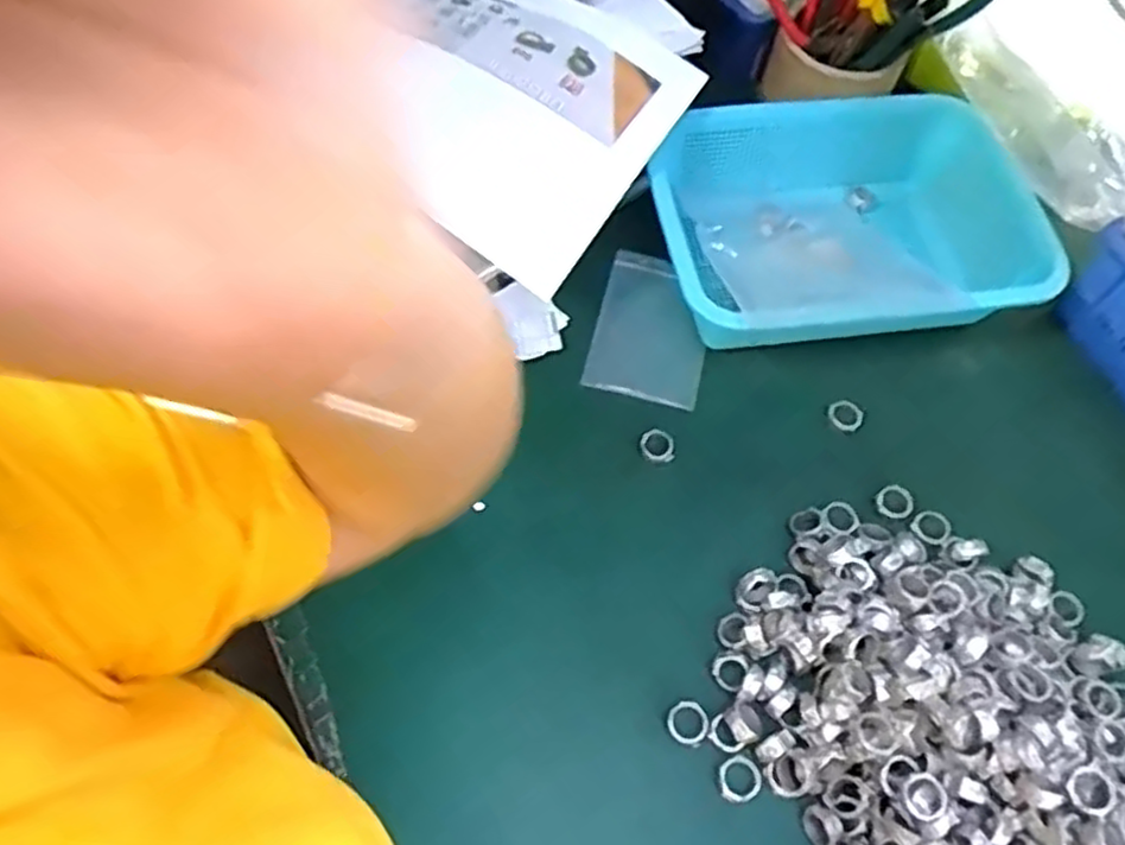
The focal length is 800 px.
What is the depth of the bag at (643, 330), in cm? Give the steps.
Endpoints: (664, 260), (630, 396)
True span ~ 10.1 cm
Apparent span = sqrt((664 - 630)**2 + (396 - 260)**2) = 140 px
Depth = focal length * true span / apparent span = 800 * 10.1 / 140 = 57.7 cm
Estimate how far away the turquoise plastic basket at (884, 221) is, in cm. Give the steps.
Endpoints: (663, 237), (1036, 197)
True span ~ 27.2 cm
Apparent span = sqrt((1036 - 663)**2 + (237 - 197)**2) = 375 px
Depth = focal length * true span / apparent span = 800 * 27.2 / 375 = 58.0 cm
